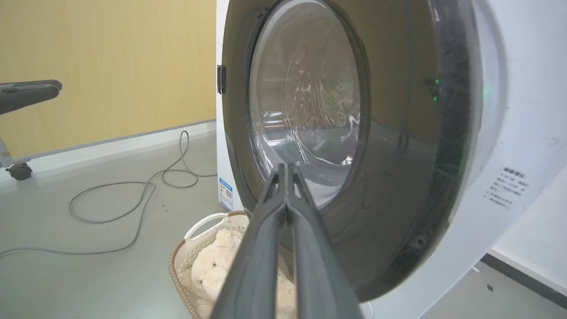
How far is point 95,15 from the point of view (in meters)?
0.698

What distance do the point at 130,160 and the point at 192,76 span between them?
0.476 m

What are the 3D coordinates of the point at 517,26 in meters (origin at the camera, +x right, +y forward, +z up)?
(0.229, 0.194, 0.129)

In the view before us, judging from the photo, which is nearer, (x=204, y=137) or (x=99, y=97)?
(x=99, y=97)

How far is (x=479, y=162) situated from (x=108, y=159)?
1.192 m

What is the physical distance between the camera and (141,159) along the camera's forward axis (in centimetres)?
95.2

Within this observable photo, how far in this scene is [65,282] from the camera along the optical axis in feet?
1.602

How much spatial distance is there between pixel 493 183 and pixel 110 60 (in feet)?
3.679

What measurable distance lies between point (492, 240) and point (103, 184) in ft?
3.522

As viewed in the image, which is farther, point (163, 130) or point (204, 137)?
point (204, 137)

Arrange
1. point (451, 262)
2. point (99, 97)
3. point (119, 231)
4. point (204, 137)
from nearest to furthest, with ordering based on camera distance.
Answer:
point (451, 262), point (119, 231), point (99, 97), point (204, 137)

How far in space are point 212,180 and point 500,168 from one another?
857mm

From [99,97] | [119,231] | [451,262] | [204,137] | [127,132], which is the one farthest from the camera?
[204,137]

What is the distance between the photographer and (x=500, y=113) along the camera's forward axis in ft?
0.746

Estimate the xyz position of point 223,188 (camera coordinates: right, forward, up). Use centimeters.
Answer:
(-19.3, 69.9, -10.0)

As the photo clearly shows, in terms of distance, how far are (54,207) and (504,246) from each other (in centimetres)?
146.4

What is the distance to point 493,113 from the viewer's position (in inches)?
9.24

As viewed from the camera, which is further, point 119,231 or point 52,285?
point 119,231

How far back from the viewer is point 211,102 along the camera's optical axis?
46.07 inches

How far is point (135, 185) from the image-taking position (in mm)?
810

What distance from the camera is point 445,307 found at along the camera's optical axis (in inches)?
22.67

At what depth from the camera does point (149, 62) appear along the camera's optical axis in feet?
2.882

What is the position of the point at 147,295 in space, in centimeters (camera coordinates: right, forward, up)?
(-32.5, 50.2, -33.0)
